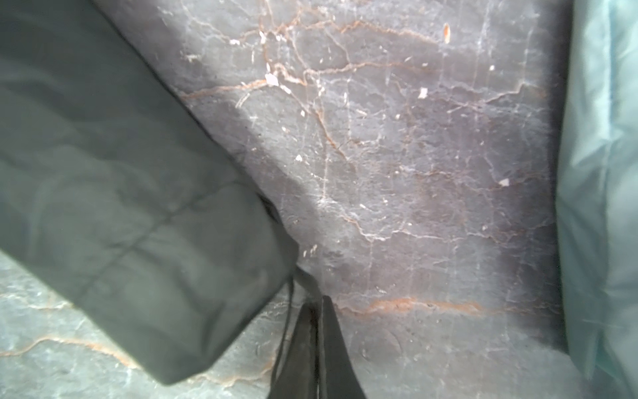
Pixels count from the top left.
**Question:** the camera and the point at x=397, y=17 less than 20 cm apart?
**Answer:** Yes.

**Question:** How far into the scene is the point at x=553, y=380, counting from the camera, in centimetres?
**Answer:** I'd estimate 11.0 cm.

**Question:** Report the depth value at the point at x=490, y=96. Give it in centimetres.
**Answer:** 9.9 cm from the camera.

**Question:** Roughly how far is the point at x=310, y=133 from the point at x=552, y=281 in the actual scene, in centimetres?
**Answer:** Approximately 13.2 cm.

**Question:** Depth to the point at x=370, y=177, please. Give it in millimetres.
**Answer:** Estimated at 98 mm.

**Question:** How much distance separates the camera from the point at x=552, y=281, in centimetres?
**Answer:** 10.6 cm from the camera.

